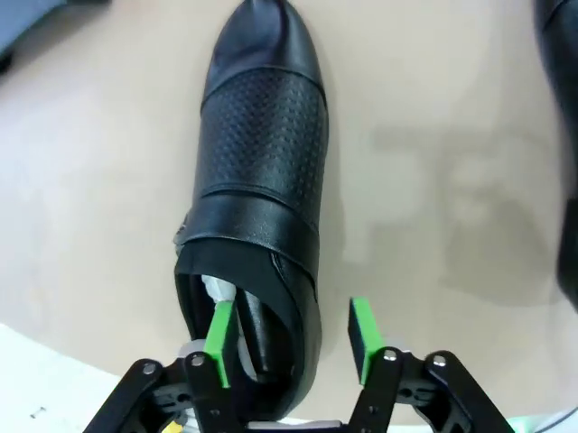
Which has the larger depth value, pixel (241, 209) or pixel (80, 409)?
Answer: pixel (80, 409)
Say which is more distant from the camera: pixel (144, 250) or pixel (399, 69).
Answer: pixel (144, 250)
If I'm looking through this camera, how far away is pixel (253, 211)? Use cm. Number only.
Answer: 14.4
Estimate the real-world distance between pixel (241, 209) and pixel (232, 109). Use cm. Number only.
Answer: 6.0
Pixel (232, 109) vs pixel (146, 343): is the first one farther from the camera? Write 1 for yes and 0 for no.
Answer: 0
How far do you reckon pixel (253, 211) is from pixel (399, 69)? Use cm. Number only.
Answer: 13.6
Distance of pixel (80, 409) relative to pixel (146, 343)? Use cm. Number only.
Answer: 34.1
